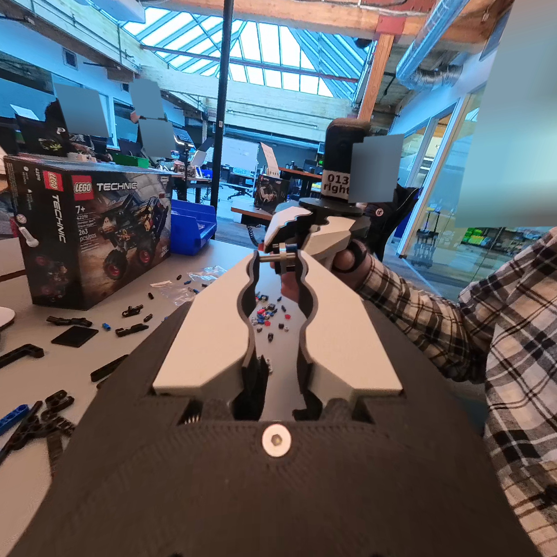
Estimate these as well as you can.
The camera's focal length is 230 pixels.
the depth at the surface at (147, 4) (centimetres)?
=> Roughly 346.5 centimetres.
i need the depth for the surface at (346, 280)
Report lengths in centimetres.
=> The camera is 27.8 centimetres from the surface at (346, 280).
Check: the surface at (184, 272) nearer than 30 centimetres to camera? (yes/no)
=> No.
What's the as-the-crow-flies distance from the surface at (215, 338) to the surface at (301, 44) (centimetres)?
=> It's about 681.8 centimetres.
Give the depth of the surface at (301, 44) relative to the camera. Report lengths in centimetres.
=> The depth is 483.7 centimetres.
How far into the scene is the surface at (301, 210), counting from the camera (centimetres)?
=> It's about 23.4 centimetres away.
